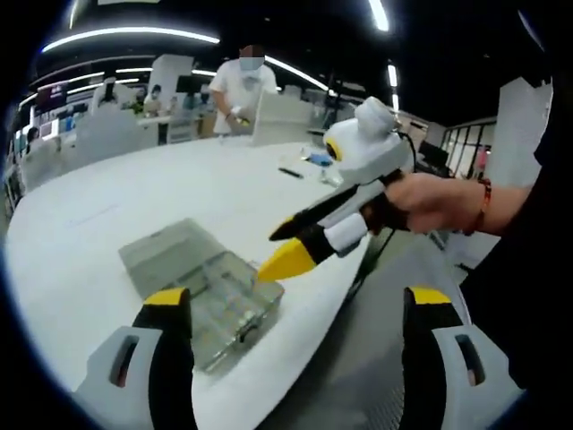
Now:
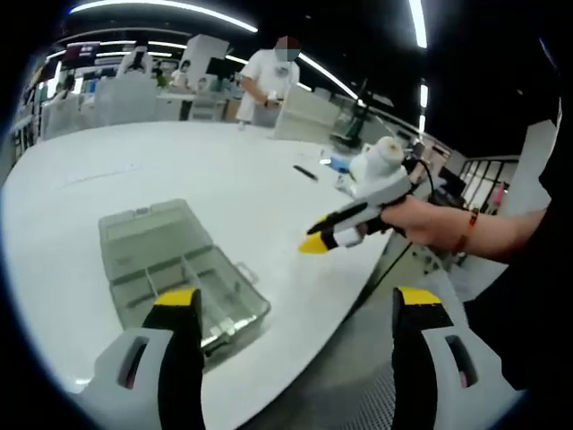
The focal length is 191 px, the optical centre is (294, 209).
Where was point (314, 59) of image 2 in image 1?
[280, 59]
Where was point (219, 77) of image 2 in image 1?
[190, 93]
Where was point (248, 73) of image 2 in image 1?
[217, 87]
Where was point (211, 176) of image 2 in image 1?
[207, 192]
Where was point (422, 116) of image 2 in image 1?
[394, 95]
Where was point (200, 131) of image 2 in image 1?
[184, 151]
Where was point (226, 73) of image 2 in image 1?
[196, 88]
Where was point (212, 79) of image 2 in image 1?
[183, 97]
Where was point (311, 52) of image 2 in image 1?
[276, 53]
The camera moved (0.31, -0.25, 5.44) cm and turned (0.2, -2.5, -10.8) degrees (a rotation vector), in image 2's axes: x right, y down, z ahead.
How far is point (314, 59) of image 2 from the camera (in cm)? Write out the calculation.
Same point in image 1: (280, 59)
Lens distortion: too large to triangulate
Depth ≈ 357.6 cm
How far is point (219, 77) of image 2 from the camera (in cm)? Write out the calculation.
Same point in image 1: (190, 93)
Lens distortion: too large to triangulate
Depth ≈ 288.4 cm
